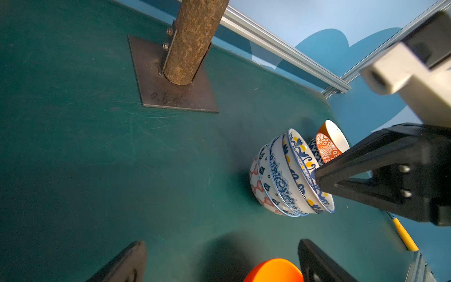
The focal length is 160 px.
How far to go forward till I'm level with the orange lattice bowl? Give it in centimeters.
about 31.8cm
